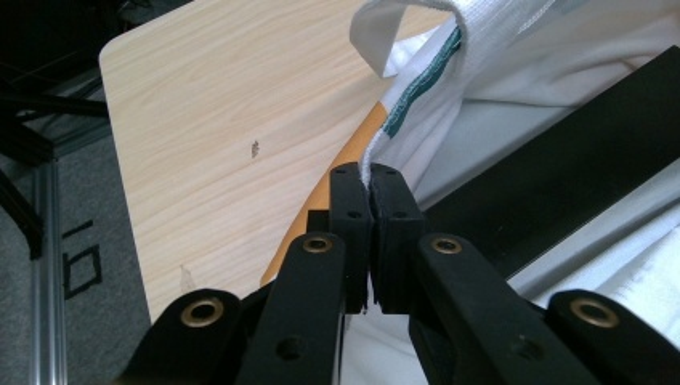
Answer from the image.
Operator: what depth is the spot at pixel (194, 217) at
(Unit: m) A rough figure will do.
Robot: 0.26 m
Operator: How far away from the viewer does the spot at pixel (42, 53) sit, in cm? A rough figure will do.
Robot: 105 cm
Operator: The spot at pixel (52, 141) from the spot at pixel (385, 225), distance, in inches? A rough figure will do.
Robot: 55 in
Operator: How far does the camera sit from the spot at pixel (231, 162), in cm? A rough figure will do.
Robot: 28 cm
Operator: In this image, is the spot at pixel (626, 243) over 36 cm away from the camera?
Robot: no
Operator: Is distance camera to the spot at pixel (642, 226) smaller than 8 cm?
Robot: no
